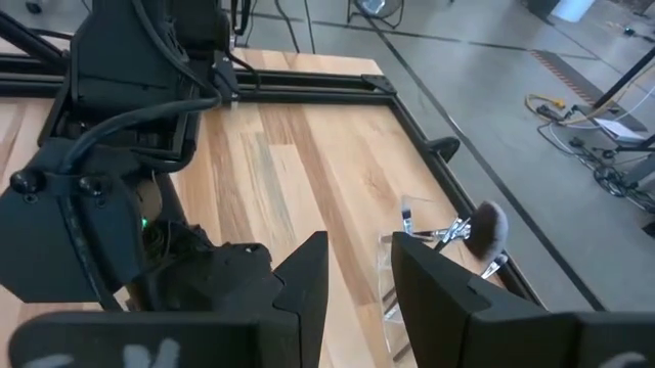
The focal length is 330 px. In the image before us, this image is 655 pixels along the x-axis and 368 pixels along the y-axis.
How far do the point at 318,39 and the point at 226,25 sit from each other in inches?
94.14

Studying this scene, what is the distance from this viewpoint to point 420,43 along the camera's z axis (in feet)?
10.336

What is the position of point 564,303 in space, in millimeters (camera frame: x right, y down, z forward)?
(1133, 566, 1570)

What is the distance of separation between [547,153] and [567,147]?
0.308 m

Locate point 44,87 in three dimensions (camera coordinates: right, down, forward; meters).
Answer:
(-0.383, -0.132, 0.442)

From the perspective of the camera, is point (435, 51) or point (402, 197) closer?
point (402, 197)

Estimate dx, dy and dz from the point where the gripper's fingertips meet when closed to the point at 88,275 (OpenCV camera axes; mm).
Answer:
(-127, 25, 50)

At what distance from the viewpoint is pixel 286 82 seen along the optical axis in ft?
1.999

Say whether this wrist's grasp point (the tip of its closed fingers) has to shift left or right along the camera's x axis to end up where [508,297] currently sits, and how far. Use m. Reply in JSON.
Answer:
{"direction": "right", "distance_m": 0.024}

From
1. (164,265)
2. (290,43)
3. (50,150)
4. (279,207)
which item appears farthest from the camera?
(290,43)

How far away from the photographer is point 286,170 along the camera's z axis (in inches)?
18.99

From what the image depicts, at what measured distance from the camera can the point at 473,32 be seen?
377.2 centimetres

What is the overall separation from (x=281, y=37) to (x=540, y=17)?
14.205ft

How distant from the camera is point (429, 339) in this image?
7.5cm

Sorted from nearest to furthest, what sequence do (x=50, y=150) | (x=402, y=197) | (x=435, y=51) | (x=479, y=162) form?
1. (x=50, y=150)
2. (x=402, y=197)
3. (x=479, y=162)
4. (x=435, y=51)

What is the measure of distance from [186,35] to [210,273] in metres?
0.341

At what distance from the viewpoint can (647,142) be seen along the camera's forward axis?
8.375 feet

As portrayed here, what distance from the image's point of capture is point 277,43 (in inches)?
94.96

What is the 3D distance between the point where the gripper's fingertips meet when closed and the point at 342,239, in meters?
0.324

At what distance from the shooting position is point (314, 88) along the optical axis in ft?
2.035

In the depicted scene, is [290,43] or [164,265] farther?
[290,43]

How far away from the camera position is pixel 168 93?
0.645 ft

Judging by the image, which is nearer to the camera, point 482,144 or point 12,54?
point 12,54

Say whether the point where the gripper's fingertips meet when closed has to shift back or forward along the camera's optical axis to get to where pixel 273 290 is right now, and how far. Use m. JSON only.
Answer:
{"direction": "back", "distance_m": 0.043}

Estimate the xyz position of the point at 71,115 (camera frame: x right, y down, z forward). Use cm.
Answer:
(-14.7, -4.0, 18.7)

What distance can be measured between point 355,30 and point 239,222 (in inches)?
115.73

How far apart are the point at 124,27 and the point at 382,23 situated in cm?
345.2
